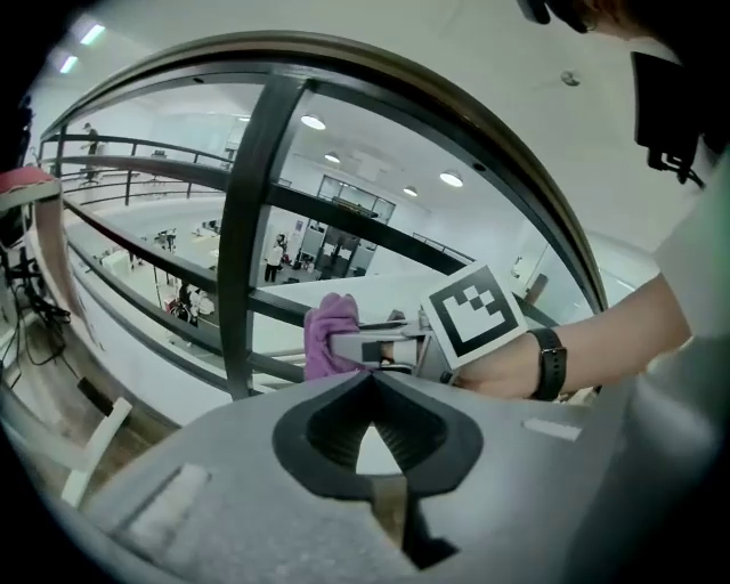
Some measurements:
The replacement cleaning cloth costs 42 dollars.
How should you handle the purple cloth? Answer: Pinch a fold of it gently and lift it slowly so it doesn't snag.
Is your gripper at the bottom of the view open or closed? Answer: Its dark fingers look partly open, with a gap between them.
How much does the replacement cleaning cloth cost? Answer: 42 dollars
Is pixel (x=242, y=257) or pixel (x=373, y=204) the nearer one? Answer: pixel (x=242, y=257)
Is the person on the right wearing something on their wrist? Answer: Yes, there is a dark watch or band on their wrist.
